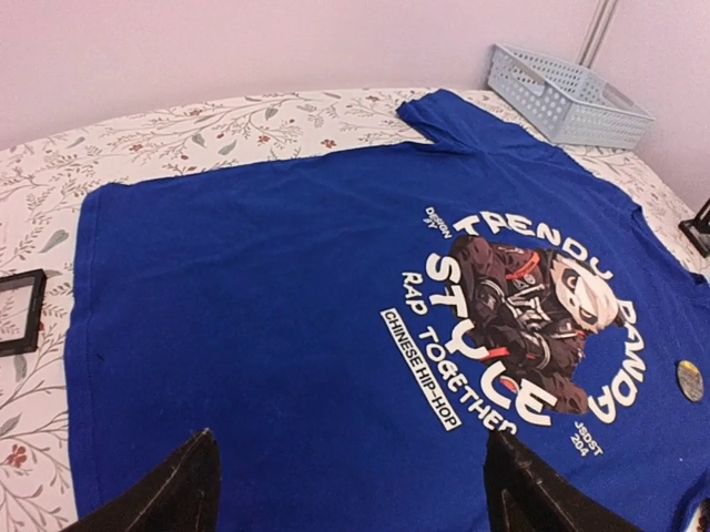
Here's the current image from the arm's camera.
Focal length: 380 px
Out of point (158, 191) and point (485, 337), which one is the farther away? point (158, 191)
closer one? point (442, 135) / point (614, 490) point (614, 490)
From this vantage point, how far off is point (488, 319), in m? 0.269 metres
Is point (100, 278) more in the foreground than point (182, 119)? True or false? true
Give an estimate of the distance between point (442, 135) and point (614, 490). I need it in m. 0.406 metres
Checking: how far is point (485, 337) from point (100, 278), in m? 0.288 metres
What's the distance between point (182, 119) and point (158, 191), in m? 0.142 metres
